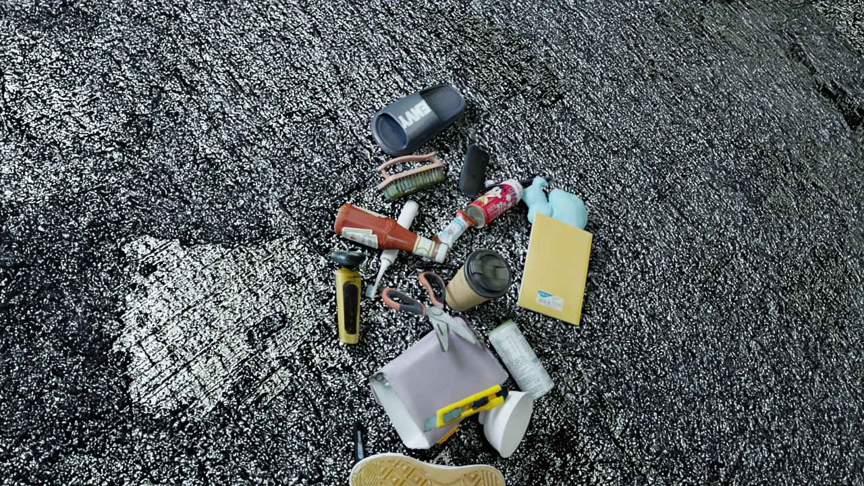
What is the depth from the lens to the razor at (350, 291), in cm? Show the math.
Edge pixels: (347, 251), (347, 344)
Actual size parallel to the image plane ≈ 15.9 cm
Apparent size = 344 − 251 = 93 px
Focal length ≈ 620 px
Depth = focal length × actual size ÷ apparent size = 620 × 15.9 ÷ 93 = 106.0 cm
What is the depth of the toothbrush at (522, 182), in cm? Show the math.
Edge pixels: (484, 187), (546, 179)
Actual size parallel to the image plane ≈ 13.8 cm
Apparent size = √((546 − 484)² + (187 − 179)²) = 63 px
Depth = focal length × actual size ÷ apparent size = 620 × 13.8 ÷ 63 = 135.8 cm
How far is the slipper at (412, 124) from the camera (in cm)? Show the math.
Edge pixels: (377, 145), (459, 92)
Actual size parallel to the image plane ≈ 20.3 cm
Apparent size = √((459 − 377)² + (145 − 92)²) = 98 px
Depth = focal length × actual size ÷ apparent size = 620 × 20.3 ÷ 98 = 128.4 cm
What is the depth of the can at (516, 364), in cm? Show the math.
Edge pixels: (498, 326), (543, 395)
Actual size parallel to the image plane ≈ 15.2 cm
Apparent size = √((543 − 498)² + (395 − 326)²) = 82 px
Depth = focal length × actual size ÷ apparent size = 620 × 15.2 ÷ 82 = 114.9 cm
